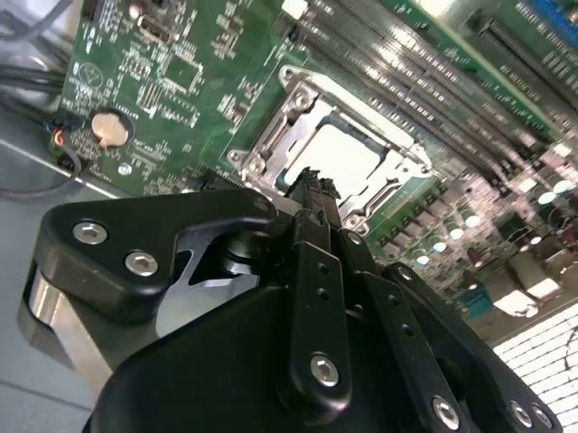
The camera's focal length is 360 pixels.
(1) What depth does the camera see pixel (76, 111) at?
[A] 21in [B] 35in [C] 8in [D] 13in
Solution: C
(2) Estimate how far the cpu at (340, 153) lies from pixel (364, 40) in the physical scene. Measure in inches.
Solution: 2in.
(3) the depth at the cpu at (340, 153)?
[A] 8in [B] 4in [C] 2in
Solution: A
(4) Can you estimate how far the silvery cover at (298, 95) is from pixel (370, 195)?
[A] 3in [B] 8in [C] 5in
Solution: A
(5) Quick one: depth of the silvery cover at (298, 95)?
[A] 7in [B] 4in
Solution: A
